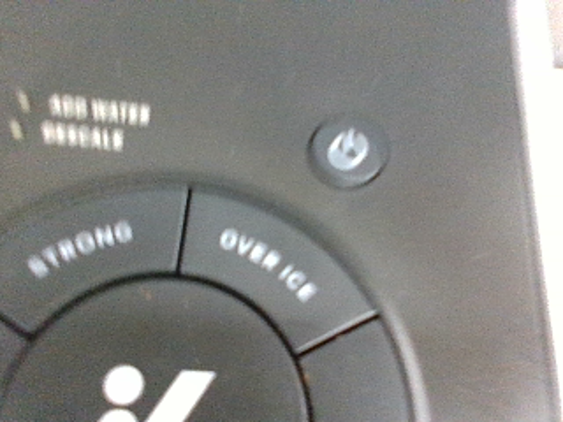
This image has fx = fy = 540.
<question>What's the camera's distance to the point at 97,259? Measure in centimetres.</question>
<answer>Depth: 7.3 cm.</answer>
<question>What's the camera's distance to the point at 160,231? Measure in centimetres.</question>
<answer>Depth: 7.6 cm.</answer>
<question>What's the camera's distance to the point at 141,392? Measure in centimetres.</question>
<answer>Depth: 6.8 cm.</answer>
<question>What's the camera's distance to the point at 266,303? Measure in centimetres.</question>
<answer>Depth: 7.4 cm.</answer>
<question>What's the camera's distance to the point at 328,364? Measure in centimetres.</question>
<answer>Depth: 7.2 cm.</answer>
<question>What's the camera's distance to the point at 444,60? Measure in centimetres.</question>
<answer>Depth: 9.3 cm.</answer>
